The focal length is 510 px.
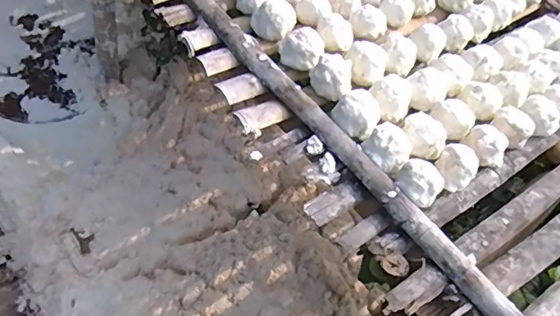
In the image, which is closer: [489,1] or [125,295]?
[489,1]

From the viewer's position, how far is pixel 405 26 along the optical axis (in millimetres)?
1081

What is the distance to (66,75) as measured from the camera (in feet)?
5.947

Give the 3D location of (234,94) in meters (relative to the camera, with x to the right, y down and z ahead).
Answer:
(-0.076, -0.107, 0.850)

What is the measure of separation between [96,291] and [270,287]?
446 mm

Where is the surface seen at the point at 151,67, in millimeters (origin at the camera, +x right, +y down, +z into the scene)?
(-416, -291, 1611)

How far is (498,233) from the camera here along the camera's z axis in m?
0.787

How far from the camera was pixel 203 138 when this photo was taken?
4.958 feet

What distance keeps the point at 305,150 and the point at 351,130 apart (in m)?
0.085

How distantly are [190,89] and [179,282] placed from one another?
0.630m

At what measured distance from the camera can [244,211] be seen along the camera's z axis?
1.397 m

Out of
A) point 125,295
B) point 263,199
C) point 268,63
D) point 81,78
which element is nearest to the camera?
point 268,63

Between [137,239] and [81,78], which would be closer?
[137,239]

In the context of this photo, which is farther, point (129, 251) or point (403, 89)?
point (129, 251)

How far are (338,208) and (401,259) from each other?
115 millimetres

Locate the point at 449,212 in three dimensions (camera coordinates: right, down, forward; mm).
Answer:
(262, 84, 796)

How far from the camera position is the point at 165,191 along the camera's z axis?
4.520 ft

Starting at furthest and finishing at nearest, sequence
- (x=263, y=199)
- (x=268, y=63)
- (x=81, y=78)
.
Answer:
(x=81, y=78)
(x=263, y=199)
(x=268, y=63)

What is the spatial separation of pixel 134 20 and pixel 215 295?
1124 millimetres

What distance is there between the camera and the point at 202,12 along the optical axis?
3.105 ft

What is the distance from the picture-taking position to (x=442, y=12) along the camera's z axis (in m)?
1.103

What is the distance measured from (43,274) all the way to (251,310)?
0.560m

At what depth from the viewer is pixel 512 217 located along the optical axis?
2.674ft
